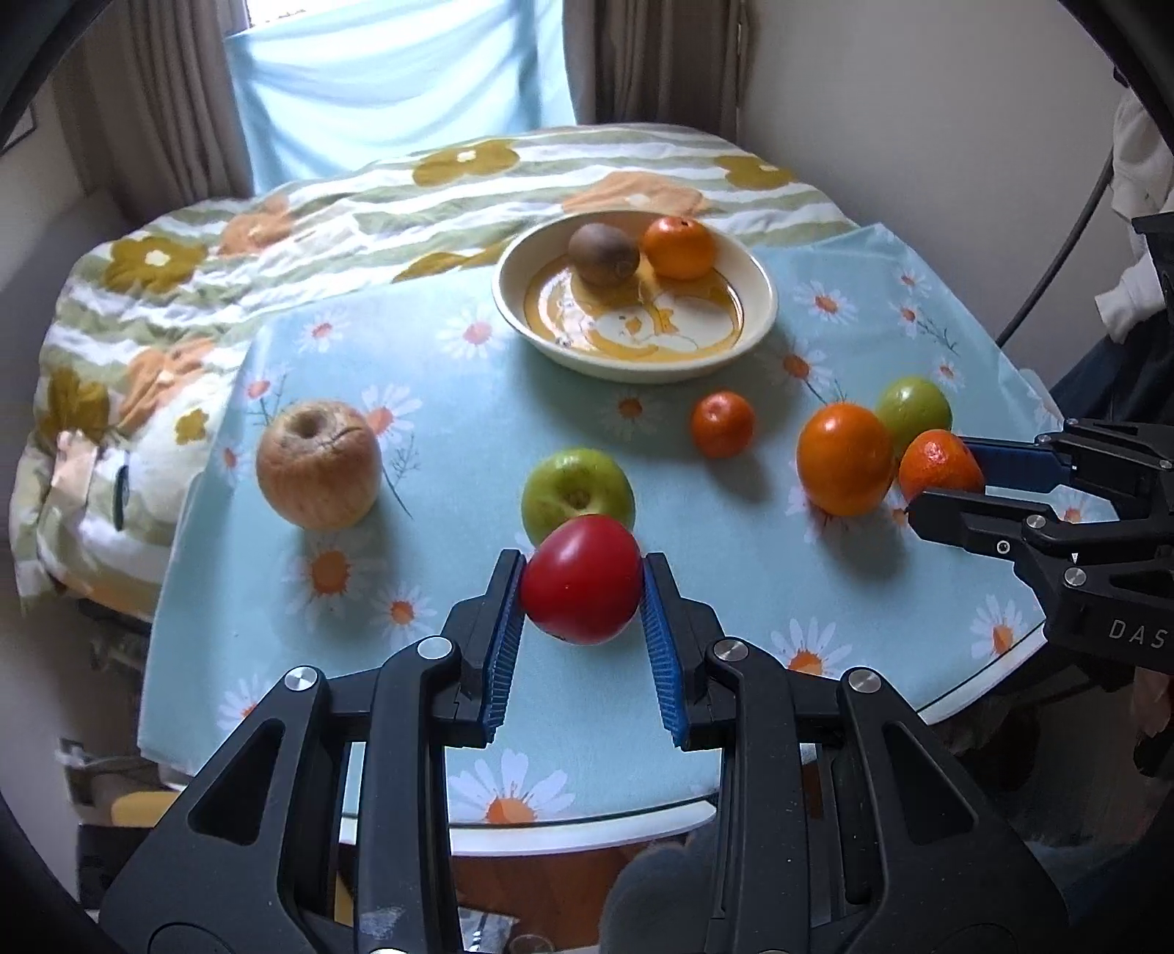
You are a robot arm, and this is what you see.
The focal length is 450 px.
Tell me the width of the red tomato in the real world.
3 centimetres
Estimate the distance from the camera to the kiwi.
30 centimetres
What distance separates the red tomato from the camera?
10 centimetres
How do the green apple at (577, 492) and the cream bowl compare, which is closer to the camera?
the green apple
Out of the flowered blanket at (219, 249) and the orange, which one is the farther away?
the flowered blanket
